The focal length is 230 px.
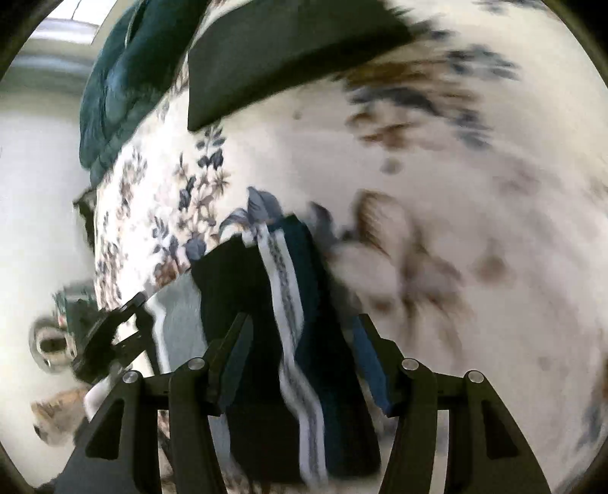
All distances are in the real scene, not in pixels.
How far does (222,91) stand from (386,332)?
37.2 centimetres

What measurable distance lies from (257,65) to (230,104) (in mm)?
77

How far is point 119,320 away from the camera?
0.240 m

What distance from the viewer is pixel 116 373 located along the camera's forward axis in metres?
0.252

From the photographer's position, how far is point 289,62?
0.670 feet

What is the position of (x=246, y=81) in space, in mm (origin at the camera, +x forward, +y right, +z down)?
(241, -72, -237)

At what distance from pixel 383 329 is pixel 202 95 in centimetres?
41.1

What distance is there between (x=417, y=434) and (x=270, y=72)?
0.338m

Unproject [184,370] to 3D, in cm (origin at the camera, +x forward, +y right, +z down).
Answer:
(6.8, -4.0, 3.9)

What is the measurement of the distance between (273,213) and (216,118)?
20.8cm

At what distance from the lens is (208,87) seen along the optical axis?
10.75 inches

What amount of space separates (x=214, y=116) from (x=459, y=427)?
1.378 feet

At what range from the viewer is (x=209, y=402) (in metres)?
0.059

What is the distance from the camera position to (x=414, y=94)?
0.168m

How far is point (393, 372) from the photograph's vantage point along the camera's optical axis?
0.232 ft

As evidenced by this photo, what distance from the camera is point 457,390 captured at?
0.060 meters

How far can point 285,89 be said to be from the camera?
0.241 m

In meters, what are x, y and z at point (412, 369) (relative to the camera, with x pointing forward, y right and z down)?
(0.068, 0.040, 0.039)
